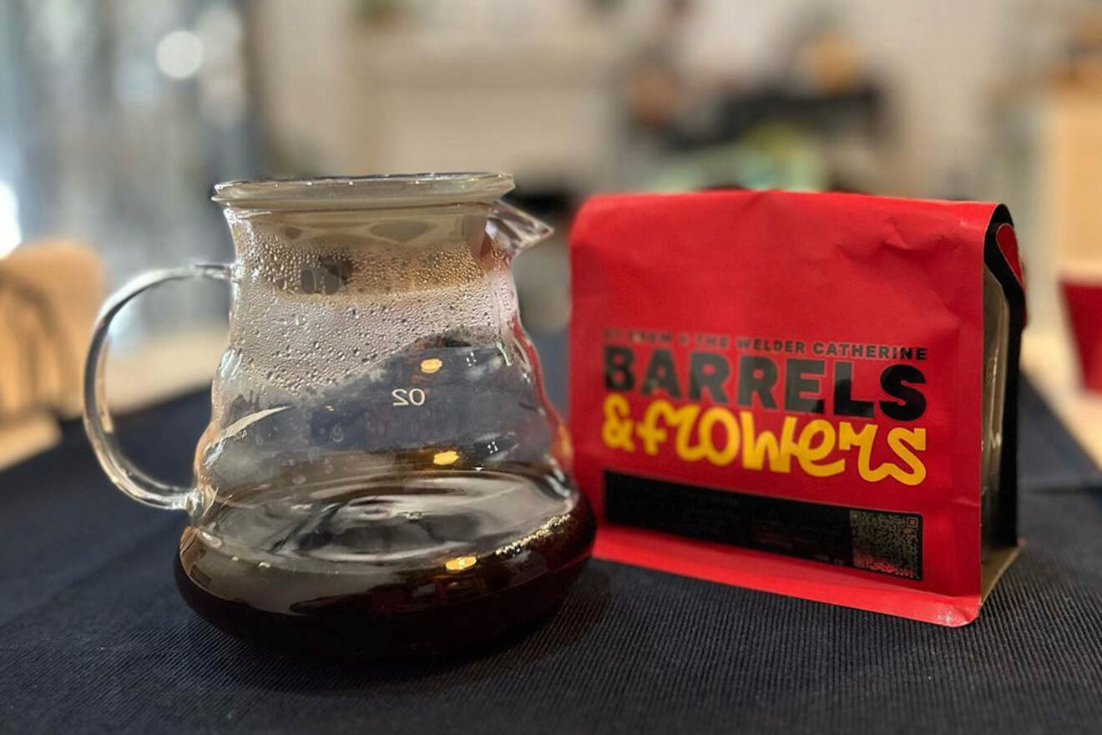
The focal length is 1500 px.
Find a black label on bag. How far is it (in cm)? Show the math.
Location: (771, 524)
Edge pixels: (606, 495), (922, 550)
Apparent span = √((922 − 606)² + (550 − 495)²) = 321 px
Actual span ≈ 10.2 cm
Depth = focal length × actual span / apparent span = 1500 × 10.2 / 321 = 47.7 cm
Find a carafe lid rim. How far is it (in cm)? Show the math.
Location: (365, 190)
Edge pixels: (210, 197), (513, 186)
Apparent span = √((513 − 210)² + (197 − 186)²) = 303 px
Actual span ≈ 8.6 cm
Depth = focal length × actual span / apparent span = 1500 × 8.6 / 303 = 42.6 cm
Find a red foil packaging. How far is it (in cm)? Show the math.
Location: (801, 392)
Edge pixels: (573, 293), (1013, 485)
Apparent span = √((1013 − 573)² + (485 − 293)²) = 480 px
Actual span ≈ 15.0 cm
Depth = focal length × actual span / apparent span = 1500 × 15.0 / 480 = 46.9 cm
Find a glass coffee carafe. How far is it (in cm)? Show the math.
Location: (367, 424)
Edge pixels: (354, 178), (385, 654)
Apparent span = √((385 − 354)² + (654 − 178)²) = 477 px
Actual span ≈ 14.0 cm
Depth = focal length × actual span / apparent span = 1500 × 14.0 / 477 = 44.0 cm
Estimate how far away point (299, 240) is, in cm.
43.5
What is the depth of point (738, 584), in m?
0.47
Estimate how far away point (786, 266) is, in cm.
46.8
